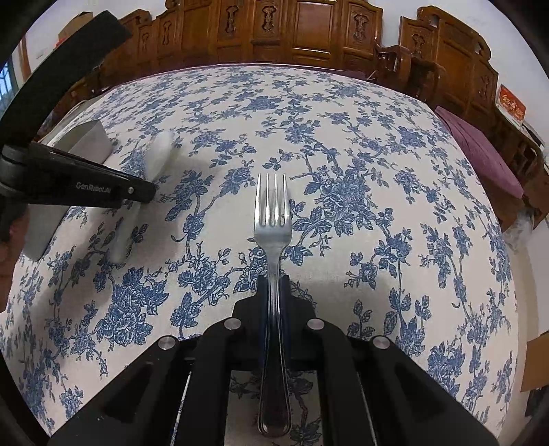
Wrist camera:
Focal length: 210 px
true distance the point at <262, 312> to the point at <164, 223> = 12 centimetres
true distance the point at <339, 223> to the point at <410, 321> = 9 centimetres
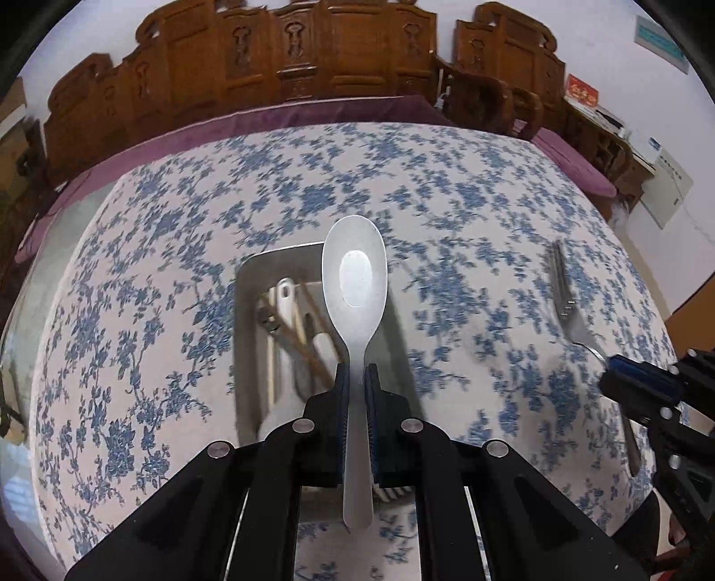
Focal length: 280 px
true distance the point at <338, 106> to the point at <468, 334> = 96 centimetres
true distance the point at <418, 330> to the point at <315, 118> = 84 centimetres
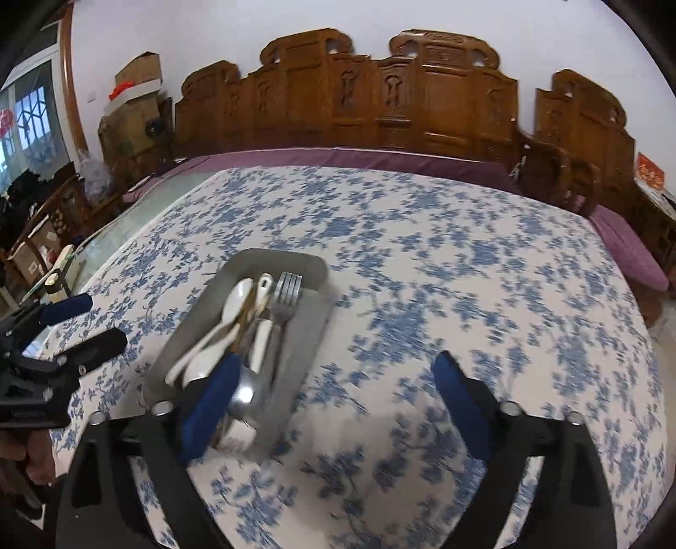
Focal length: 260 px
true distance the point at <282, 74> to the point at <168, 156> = 103 centimetres
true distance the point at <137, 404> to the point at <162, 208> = 55 centimetres
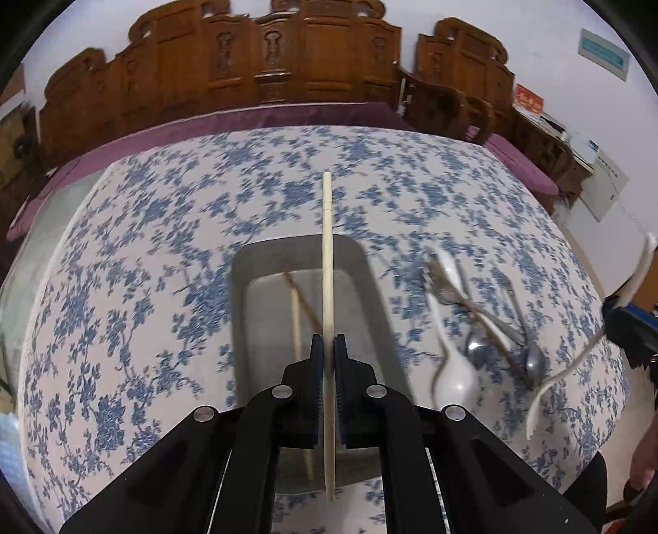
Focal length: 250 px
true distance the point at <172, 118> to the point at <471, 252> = 128 centimetres
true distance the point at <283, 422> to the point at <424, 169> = 50 centimetres
